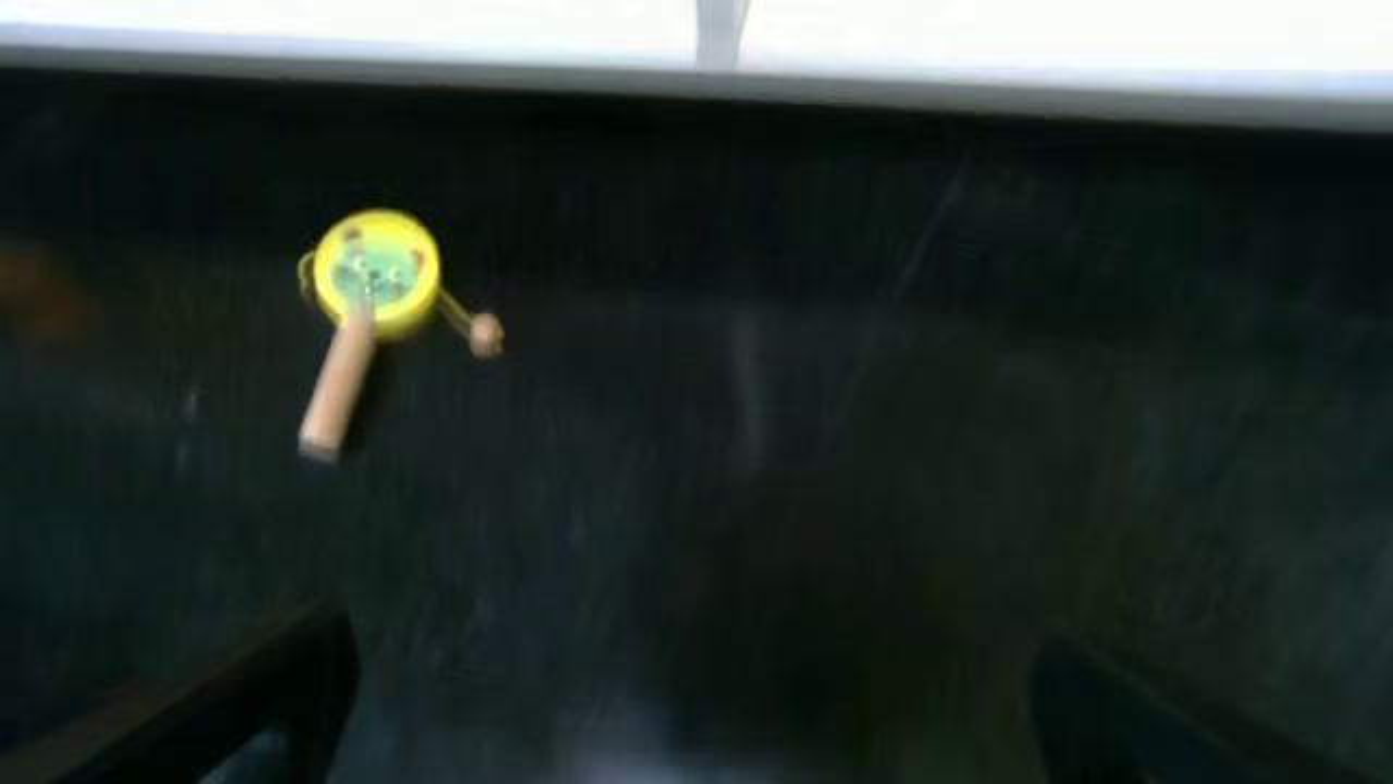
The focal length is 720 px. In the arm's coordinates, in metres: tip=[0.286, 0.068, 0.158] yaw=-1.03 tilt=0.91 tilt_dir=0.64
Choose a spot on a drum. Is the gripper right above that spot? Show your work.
Drum: pixel (371, 284)
Where the gripper would land: (748, 670)
Offset right in the image ≈ -0.151 m
Offset up in the image ≈ 0.141 m
Image right, in the arm's axes = (cos(yaw), sin(yaw)) = (cos(-1.03), sin(-1.03)) = (0.515, -0.857)
Image up, in the arm's axes = (-sin(yaw), cos(yaw)) = (0.857, 0.515)
Move = offset right × image right + offset up × image up = -0.151 × (0.515, -0.857) + 0.141 × (0.857, 0.515) = (0.043, 0.202) m
Goal = tip + move = (0.286, 0.068) + (0.043, 0.202) = (0.329, 0.270) m
Distance to move = √(0.043² + 0.202²) = 0.207 m
Lined up (within 0.02 m)? 0.207 ≥ 0.02, so no
